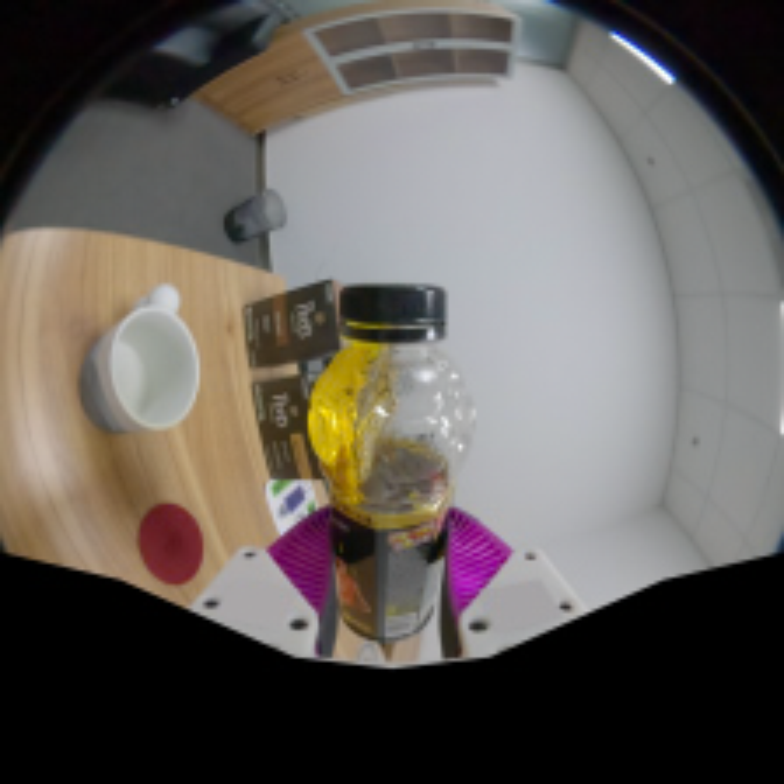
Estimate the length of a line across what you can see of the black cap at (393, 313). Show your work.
Actual size ≈ 1.7 cm
Edges: (393, 285), (393, 341)
Size in the image = 341 − 285 = 56 px
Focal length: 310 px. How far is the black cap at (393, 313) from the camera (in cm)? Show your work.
Distance from the camera = focal length × actual size / size in the image = 310 × 1.7 / 56 = 9.4 cm
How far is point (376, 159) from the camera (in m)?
1.42
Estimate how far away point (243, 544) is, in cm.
32.6
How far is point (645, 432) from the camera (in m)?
1.46
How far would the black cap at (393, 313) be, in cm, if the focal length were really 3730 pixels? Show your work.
Distance from the camera = focal length × actual size / size in the image = 3730 × 1.7 / 56 = 113.2 cm
